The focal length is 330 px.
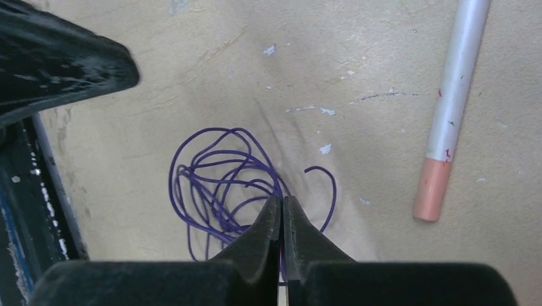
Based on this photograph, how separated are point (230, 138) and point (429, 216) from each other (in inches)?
5.10

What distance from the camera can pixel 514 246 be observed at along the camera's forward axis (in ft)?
0.499

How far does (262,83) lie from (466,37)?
0.114 metres

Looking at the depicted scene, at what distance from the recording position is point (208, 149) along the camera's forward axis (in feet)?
0.760

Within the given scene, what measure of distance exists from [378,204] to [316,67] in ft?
0.285

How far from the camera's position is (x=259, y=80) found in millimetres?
214

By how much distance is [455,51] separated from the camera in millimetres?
156

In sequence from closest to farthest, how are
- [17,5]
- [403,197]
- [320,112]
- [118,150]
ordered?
[17,5], [403,197], [320,112], [118,150]

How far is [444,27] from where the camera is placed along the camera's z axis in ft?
0.546

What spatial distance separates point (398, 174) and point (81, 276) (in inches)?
6.60

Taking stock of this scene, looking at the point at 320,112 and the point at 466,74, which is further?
the point at 320,112

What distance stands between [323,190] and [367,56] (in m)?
0.079

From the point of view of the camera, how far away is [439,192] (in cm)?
15.9

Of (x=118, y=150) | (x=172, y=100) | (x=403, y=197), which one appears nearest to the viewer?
(x=403, y=197)

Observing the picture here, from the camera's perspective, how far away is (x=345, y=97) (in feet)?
0.620

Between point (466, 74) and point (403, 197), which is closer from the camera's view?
point (466, 74)

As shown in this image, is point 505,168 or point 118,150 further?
point 118,150

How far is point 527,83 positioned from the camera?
151 millimetres

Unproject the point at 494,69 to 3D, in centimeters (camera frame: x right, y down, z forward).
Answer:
(10.8, -4.0, 15.6)

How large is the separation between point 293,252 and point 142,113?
0.213 metres

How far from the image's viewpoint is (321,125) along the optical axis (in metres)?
0.195

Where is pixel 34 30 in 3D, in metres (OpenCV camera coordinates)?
(-0.053, -0.028, 0.078)

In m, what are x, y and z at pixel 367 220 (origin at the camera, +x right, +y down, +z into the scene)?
(0.054, 0.038, 0.184)
